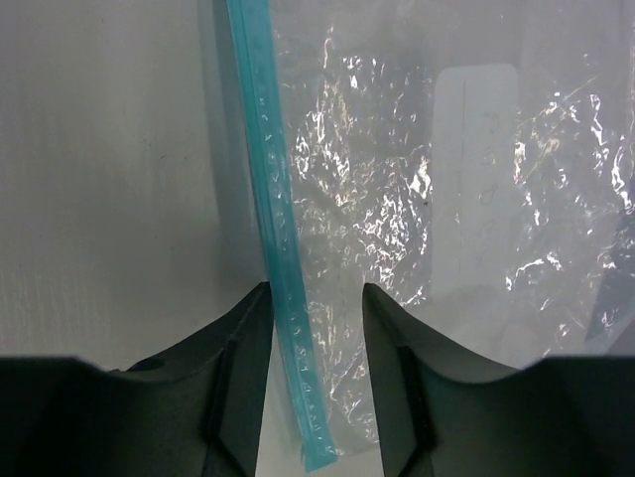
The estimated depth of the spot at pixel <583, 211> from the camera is 204 mm.
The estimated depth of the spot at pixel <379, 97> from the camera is 155 mm.
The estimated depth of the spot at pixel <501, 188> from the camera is 184 mm.
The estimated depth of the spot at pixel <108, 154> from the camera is 113 mm.
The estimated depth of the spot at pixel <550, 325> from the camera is 211 mm.
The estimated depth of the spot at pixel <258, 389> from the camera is 111 mm.
